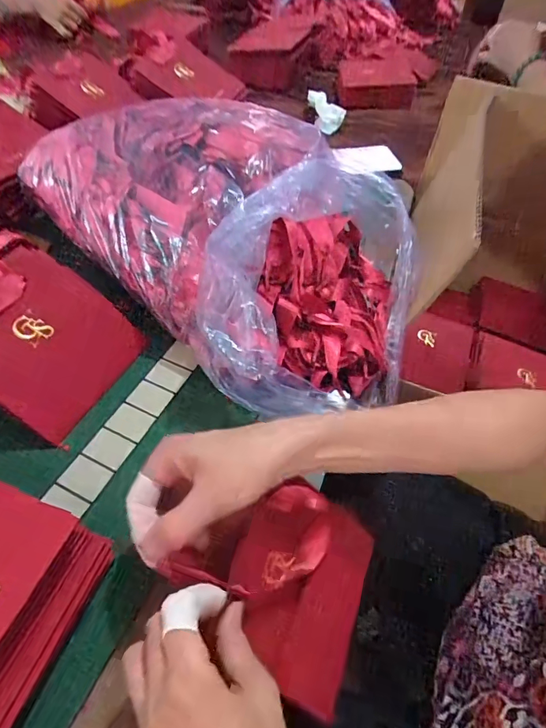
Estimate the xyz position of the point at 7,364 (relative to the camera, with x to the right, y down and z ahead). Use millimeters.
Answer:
(-240, 1, 385)

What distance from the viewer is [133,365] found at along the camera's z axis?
0.45m

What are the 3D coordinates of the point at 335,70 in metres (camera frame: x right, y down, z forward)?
(0.139, -0.655, 0.949)

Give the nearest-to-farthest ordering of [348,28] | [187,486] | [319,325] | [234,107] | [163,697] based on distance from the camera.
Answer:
[163,697] → [187,486] → [319,325] → [234,107] → [348,28]

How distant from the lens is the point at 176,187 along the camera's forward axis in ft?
1.49

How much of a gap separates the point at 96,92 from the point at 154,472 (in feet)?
2.09

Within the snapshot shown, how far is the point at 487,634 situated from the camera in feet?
1.30

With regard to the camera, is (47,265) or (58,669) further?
(47,265)

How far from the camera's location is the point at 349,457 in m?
0.31

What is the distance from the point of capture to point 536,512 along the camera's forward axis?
501mm

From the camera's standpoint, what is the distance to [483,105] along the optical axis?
55.6 cm

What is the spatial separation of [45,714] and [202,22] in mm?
1678

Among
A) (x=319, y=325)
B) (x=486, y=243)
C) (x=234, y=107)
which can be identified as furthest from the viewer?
(x=486, y=243)

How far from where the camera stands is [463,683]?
0.39m

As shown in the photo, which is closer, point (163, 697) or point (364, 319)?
point (163, 697)

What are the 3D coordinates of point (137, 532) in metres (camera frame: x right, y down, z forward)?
(-0.088, 0.109, 0.277)

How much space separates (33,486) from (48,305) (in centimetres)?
17.0

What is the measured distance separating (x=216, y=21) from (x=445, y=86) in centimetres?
85.1

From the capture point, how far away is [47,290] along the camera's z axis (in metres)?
0.42

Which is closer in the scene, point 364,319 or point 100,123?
point 364,319

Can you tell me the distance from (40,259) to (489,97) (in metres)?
0.58

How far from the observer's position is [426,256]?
75.7cm

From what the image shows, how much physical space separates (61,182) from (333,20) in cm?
106.5
